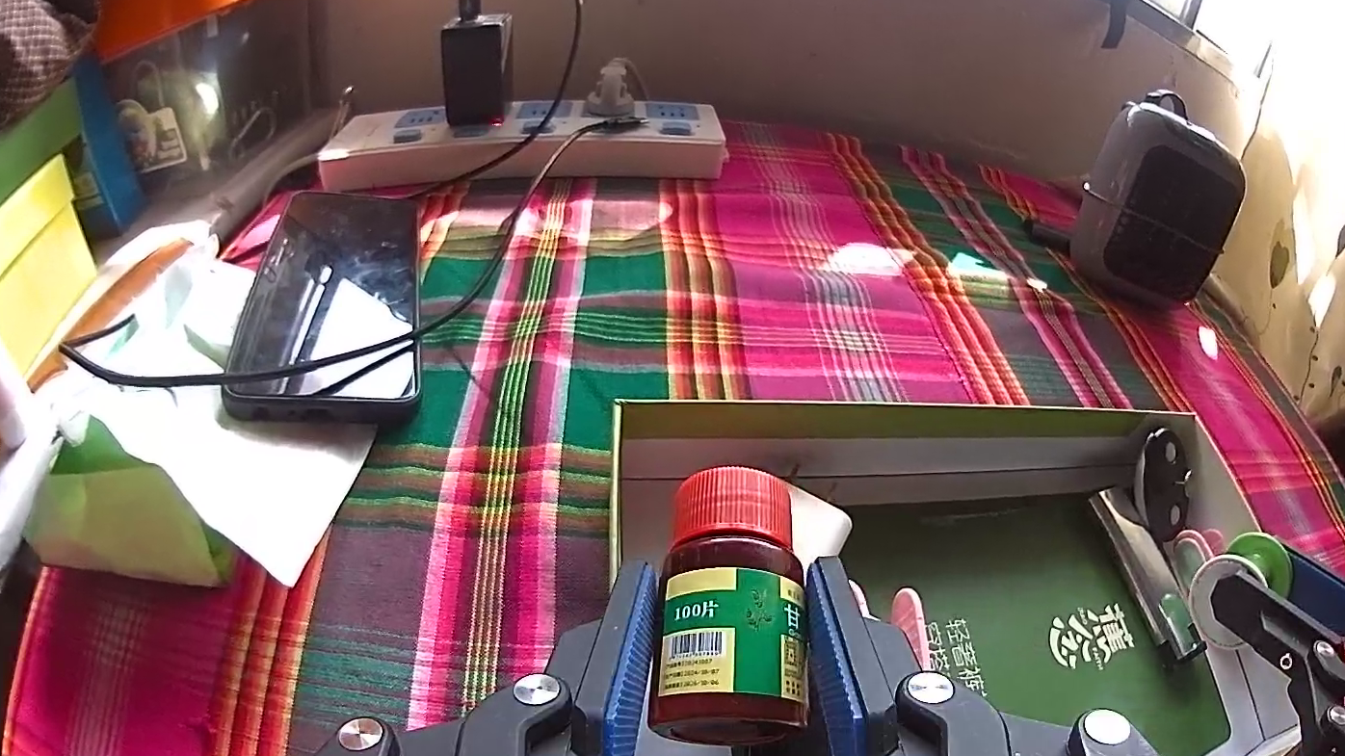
[request] In this image, is the brown pill bottle narrower than 1 centimeter?
[reply] No
[request] The shallow green-floored cardboard box seen at (965, 505) or the brown pill bottle, farther from camera?
[reply] When the shallow green-floored cardboard box seen at (965, 505) and the brown pill bottle are compared by camera distance, the farther is the shallow green-floored cardboard box.
[request] How far back from the lens is the phone? A rough figure will do.
[reply] The camera sees the phone at a depth of 20 centimeters.
